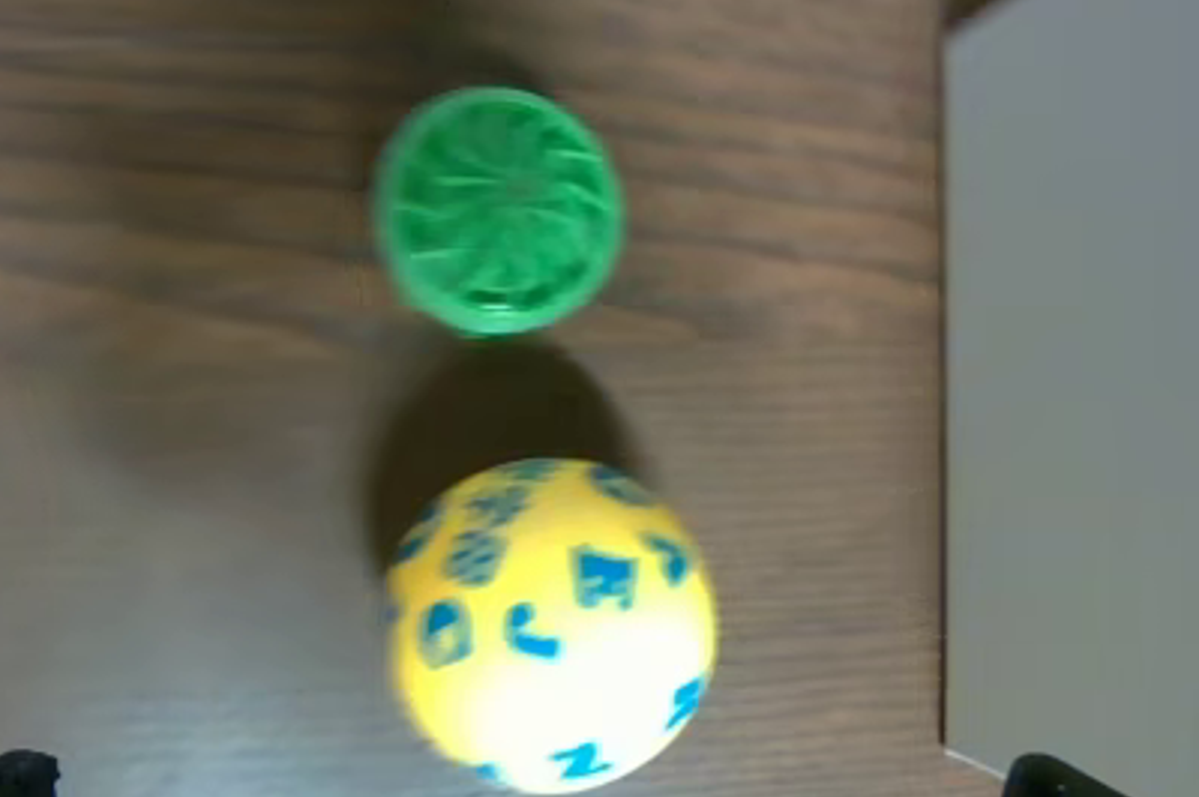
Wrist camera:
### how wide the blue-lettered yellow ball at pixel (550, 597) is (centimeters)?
about 6.1 centimeters

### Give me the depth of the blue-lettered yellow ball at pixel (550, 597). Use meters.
about 0.168 meters

